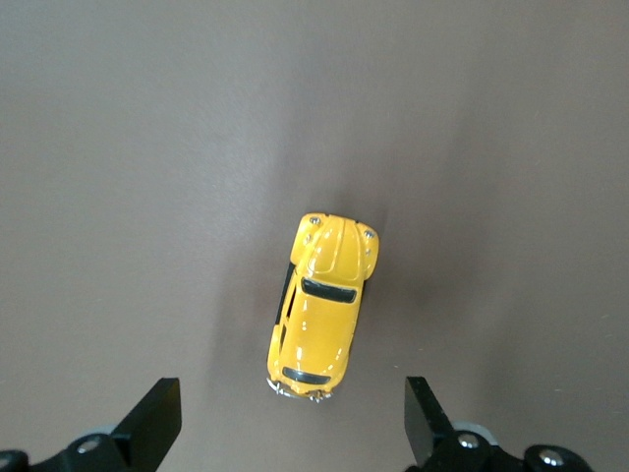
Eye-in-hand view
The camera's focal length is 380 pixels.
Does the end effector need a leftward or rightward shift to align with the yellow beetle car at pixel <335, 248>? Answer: Right.
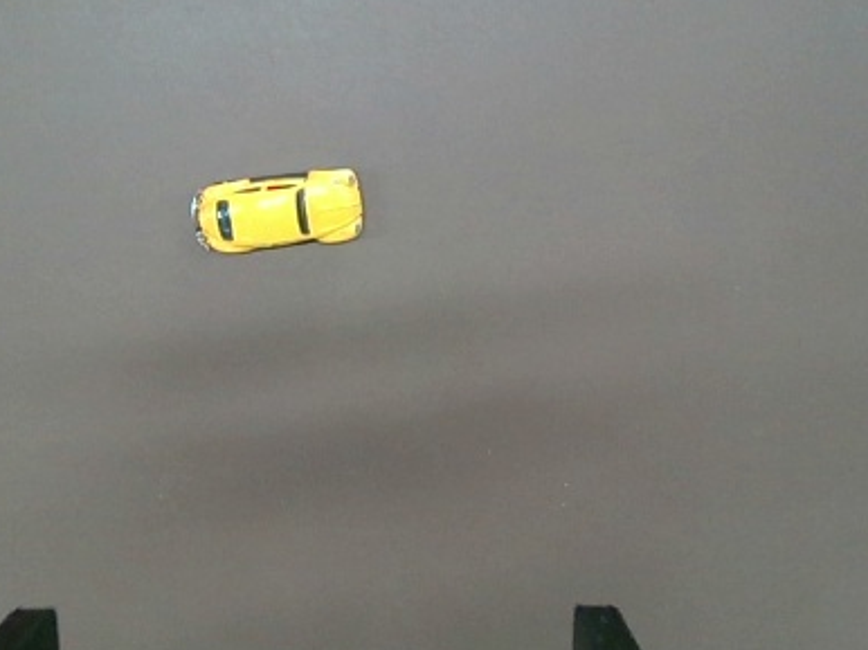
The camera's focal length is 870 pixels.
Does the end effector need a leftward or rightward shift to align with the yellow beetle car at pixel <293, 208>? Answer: Left.
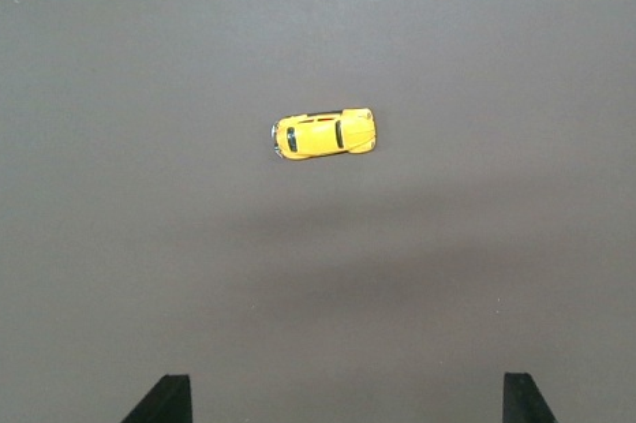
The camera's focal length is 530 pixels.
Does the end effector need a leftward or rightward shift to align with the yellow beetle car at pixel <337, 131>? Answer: Left.
